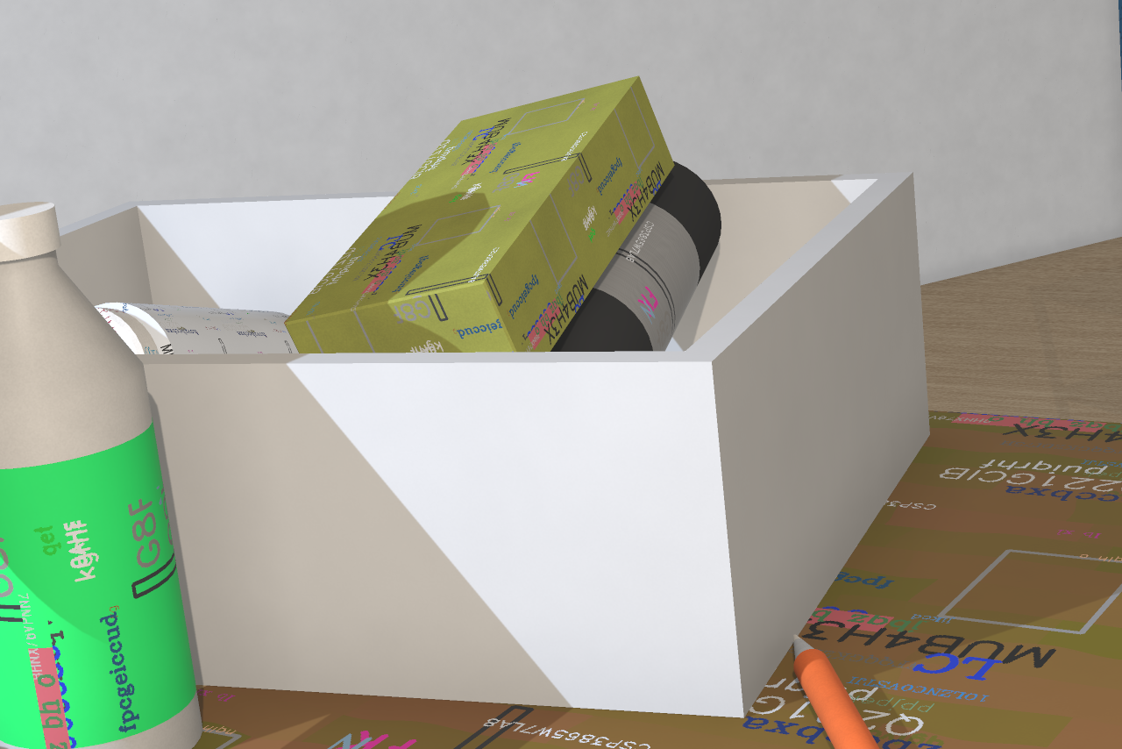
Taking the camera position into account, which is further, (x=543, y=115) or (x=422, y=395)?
(x=543, y=115)

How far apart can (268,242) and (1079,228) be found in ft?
10.931

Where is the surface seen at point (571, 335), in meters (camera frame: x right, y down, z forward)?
(0.004, -0.015, 0.801)

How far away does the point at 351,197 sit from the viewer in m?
1.014

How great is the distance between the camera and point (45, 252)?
0.669m

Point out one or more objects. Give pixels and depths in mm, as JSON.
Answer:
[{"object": "box", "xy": [495, 231], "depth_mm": 779}]

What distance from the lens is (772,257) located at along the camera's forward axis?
3.105 ft

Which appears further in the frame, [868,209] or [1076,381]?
[1076,381]

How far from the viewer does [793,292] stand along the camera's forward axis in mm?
746

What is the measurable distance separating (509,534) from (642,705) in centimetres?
7.2

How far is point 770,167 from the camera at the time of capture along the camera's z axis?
379.2 cm

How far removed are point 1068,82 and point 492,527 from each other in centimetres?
356.9

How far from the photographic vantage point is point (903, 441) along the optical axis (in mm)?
906

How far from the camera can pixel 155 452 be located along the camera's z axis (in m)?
0.696

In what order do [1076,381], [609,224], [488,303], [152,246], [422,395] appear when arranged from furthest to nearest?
1. [1076,381]
2. [152,246]
3. [609,224]
4. [488,303]
5. [422,395]

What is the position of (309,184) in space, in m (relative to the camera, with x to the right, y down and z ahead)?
(-0.400, -0.302, 3.388)

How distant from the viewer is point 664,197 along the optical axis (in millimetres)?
892

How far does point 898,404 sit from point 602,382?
258 mm
